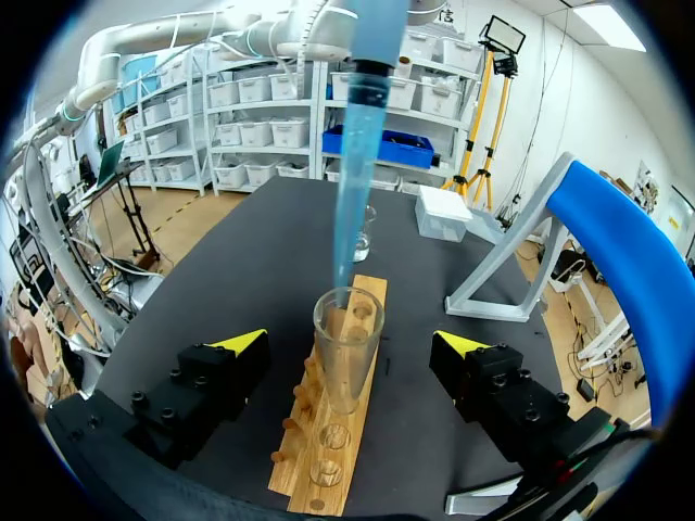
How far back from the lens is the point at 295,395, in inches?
Approximately 7.5 in.

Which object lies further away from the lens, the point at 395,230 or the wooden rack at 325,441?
The point at 395,230 sits farther back.

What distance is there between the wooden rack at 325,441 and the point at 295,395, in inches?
Best guess: 3.2 in.

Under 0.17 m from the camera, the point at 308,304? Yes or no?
No

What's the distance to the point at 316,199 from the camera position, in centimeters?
Estimated at 56.2 cm.

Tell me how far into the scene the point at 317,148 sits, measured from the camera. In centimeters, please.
Its depth is about 169.0 cm.

